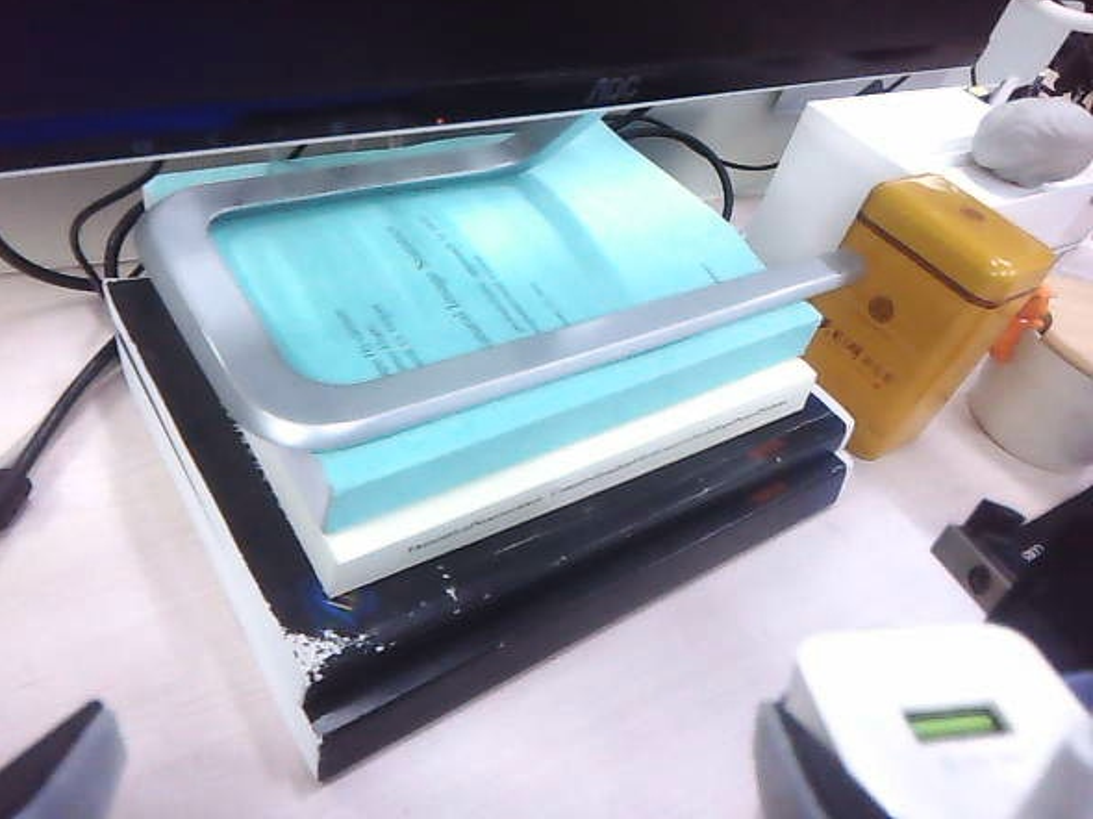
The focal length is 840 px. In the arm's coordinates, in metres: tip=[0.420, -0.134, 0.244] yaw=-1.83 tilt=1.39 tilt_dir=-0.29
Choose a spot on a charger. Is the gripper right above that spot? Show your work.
Charger: pixel (927, 721)
Where the gripper would land: below the picture
Gap right in the picture ≈ 0.058 m
Gap up in the picture ≈ 0.003 m
Picture right, in the arm's axes = (cos(yaw), sin(yaw)) = (cos(-1.83), sin(-1.83)) = (-0.256, -0.967)
Picture up, in the arm's axes = (-sin(yaw), cos(yaw)) = (0.967, -0.256)
Move = gap right × picture right + gap up × picture up = 0.058 × (-0.256, -0.967) + 0.003 × (0.967, -0.256) = (-0.012, -0.057) m
Target = tip + move = (0.420, -0.134) + (-0.012, -0.057) = (0.408, -0.191) m
Distance to move = √((-0.012)² + (-0.057)²) = 0.058 m
Lined up (within 0.02 m)? 0.058 ≥ 0.02, so no
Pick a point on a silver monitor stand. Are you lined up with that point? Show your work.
Silver monitor stand: pixel (464, 395)
Where the gripper would land: below the picture
Gap right in the picture ≈ 0.007 m
Gap up in the picture ≈ 0.174 m
Picture right, in the arm's axes = (cos(yaw), sin(yaw)) = (cos(-1.83), sin(-1.83)) = (-0.256, -0.967)
Picture up, in the arm's axes = (-sin(yaw), cos(yaw)) = (0.967, -0.256)
Move = gap right × picture right + gap up × picture up = 0.007 × (-0.256, -0.967) + 0.174 × (0.967, -0.256) = (0.166, -0.051) m
Target = tip + move = (0.420, -0.134) + (0.166, -0.051) = (0.586, -0.185) m
Distance to move = √(0.166² + (-0.051)²) = 0.174 m
Lined up (within 0.02 m)? 0.174 ≥ 0.02, so no
